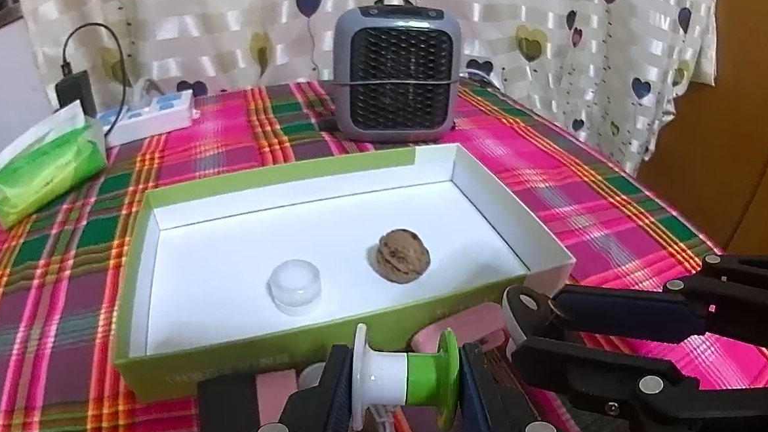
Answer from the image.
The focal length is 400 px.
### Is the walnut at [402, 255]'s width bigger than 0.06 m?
no

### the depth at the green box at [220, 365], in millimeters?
~158 mm

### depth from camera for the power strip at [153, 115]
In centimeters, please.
~38 cm

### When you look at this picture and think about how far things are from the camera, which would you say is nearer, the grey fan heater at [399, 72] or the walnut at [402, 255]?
the walnut

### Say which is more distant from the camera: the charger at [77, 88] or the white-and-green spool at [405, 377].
the charger

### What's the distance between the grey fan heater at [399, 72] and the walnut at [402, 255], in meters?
~0.20 m

